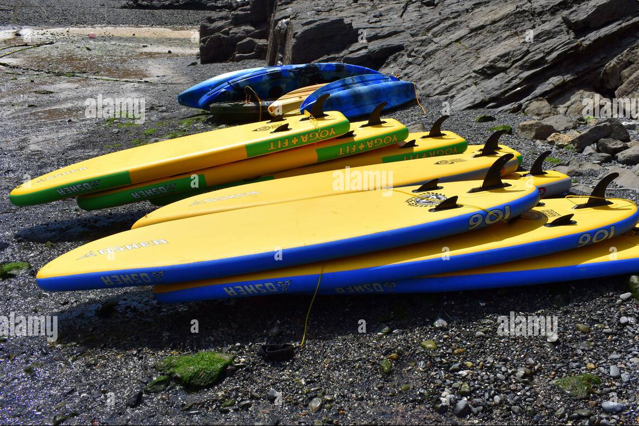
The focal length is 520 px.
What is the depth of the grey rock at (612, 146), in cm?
674.2
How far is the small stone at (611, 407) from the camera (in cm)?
304.1
